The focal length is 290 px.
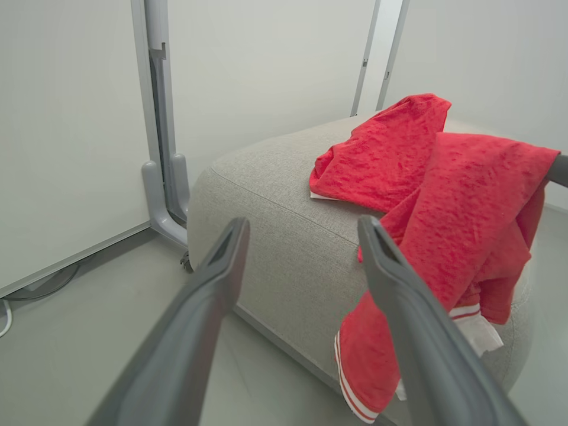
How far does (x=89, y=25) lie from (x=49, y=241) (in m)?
0.423

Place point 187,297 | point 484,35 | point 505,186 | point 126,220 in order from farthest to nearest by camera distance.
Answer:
point 484,35 > point 126,220 > point 505,186 > point 187,297

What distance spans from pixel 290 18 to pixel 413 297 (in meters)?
1.031

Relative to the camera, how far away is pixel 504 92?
1.021m

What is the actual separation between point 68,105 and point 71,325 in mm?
433

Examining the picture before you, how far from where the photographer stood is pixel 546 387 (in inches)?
20.82

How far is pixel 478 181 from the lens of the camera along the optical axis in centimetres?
19.4

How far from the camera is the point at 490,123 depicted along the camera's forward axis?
1.095 meters

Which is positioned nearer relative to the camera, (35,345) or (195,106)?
(35,345)

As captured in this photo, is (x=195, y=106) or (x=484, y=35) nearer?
(x=195, y=106)

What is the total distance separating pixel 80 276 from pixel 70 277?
0.065 ft

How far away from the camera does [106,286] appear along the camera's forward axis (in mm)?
708

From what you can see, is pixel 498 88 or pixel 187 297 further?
pixel 498 88

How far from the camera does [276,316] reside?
1.541 feet

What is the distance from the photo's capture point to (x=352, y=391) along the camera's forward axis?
0.259m

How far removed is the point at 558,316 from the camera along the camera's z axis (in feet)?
2.251

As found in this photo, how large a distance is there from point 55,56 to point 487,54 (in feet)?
4.388

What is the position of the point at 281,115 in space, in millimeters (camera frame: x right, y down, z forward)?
(-5, -361, 1060)

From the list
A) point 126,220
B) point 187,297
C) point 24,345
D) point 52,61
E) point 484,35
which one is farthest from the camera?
point 484,35

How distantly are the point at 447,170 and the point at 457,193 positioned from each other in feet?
0.063

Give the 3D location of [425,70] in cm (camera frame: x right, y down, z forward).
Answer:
(63.0, -63.8, 120.5)

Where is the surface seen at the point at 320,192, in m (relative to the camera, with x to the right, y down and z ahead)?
(0.052, -0.029, 0.396)

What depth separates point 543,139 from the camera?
0.981 meters
